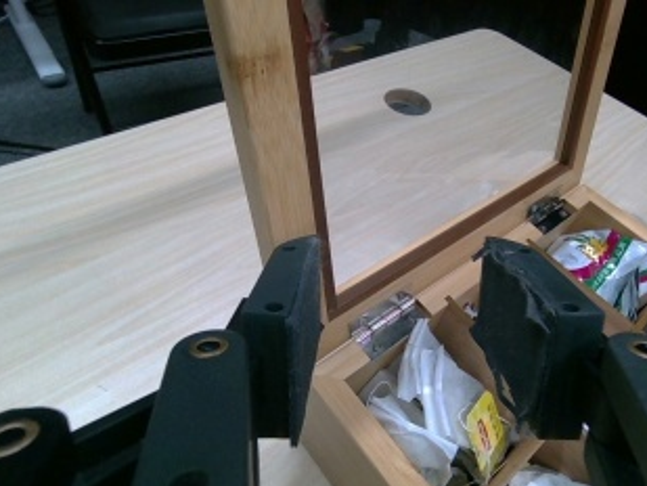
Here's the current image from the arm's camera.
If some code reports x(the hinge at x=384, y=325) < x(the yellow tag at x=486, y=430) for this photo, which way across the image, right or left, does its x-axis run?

right

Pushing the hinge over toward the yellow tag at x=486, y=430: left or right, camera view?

right

